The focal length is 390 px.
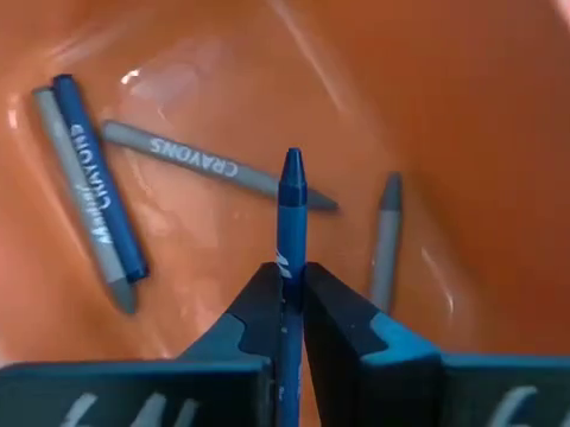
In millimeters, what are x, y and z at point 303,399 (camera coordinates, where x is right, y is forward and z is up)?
(7, 148, -71)

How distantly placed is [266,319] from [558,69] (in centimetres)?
7.2

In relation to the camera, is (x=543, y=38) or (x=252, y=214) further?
(x=252, y=214)

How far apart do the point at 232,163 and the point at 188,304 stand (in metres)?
0.056

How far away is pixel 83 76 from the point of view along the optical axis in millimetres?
139

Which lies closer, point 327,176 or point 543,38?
point 543,38

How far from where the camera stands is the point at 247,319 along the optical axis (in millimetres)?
71

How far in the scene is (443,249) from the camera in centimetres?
14.7

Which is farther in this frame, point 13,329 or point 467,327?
point 467,327

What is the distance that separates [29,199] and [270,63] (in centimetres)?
10.1

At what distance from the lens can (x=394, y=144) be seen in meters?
0.144

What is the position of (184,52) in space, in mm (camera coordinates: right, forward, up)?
(-37, 140, 60)

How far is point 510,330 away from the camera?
14.4cm

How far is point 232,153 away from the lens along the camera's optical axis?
0.470ft

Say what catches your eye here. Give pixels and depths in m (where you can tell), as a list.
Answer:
- blue crayon [289, 220]: 0.094 m
- grey crayons [197, 160]: 0.141 m
- orange bin [488, 154]

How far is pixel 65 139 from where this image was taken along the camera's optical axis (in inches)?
5.37

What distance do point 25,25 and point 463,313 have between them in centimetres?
18.6

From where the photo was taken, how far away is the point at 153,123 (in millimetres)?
142
